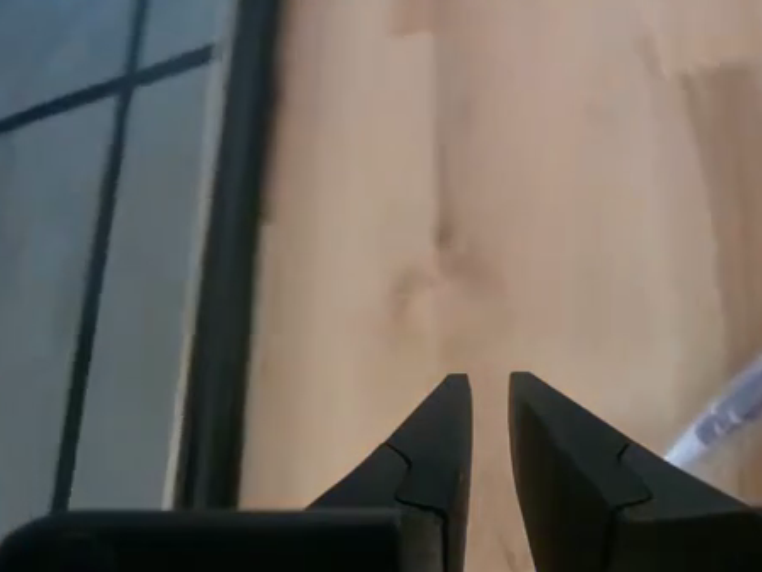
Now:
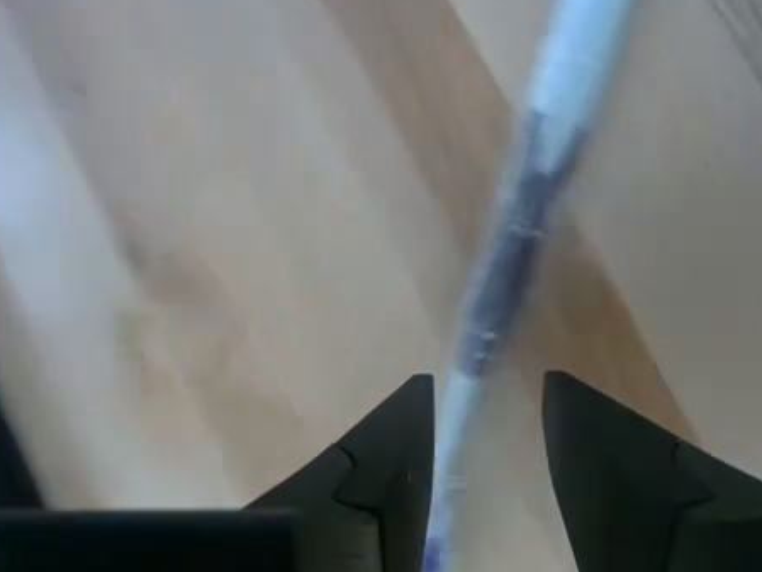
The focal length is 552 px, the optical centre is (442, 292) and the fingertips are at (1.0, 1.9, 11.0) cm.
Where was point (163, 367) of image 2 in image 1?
[422, 324]
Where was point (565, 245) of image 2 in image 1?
out of view
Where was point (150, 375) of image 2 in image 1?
[405, 326]
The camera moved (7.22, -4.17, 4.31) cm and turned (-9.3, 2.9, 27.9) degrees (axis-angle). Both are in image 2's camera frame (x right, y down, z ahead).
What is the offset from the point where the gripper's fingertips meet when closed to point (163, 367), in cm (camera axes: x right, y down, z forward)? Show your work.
Match in image 1: (422, 324)
Lens distortion: small
Corrected for the turn = (422, 324) rotated by (9.3, -2.9, -27.9) degrees = (391, 250)
Shift in x = 391 − 163 = 228 px
Pixels from centre = 391 − 442 = -51 px
Depth = (focal length × move right − pixels from centre × move ahead) / shift = (552 × 7.22 − (-51) × 4.31) / 228 = (3985.44 − (-219.81)) / 228 = 4205.25 / 228 = 18.4 cm
Right of the camera = (x − centre x) × depth / focal length = (163 − 442) × 18.4 / 552 = -9.3 cm
Down from the camera = (y − centre y) × depth / focal length = (367 − 292) × 18.4 / 552 = 2.5 cm
Offset = (right, down, depth) − fingertips = (-9.3, 2.5, 18.4) − (1.0, 1.9, 11.0) = (-10.3, 0.6, 7.4) cm
Is that point where the fingertips would close? no
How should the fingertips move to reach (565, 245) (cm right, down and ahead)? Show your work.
Match in image 1: out of view, so can't triangulate
Estimated depth ≈ 12.7 cm
Right of the camera = (x − centre x) × depth / focal length = (565 − 442) × 12.7 / 552 = 2.8 cm
Down from the camera = (y − centre y) × depth / focal length = (245 − 292) × 12.7 / 552 = -1.1 cm
Offset = (right, down, depth) − fingertips = (2.8, -1.1, 12.7) − (1.0, 1.9, 11.0) = (1.8, -3.0, 1.7) cm
Is that point where the fingertips would close? no
